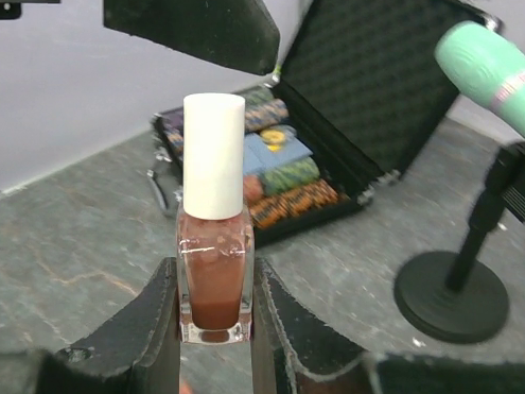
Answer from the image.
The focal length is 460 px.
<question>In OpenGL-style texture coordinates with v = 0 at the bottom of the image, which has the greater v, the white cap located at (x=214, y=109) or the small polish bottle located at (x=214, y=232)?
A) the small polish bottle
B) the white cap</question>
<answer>B</answer>
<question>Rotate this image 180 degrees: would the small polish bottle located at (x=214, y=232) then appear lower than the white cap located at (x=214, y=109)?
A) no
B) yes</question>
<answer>A</answer>
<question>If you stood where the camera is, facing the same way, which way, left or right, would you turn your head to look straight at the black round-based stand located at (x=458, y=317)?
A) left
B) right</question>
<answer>B</answer>
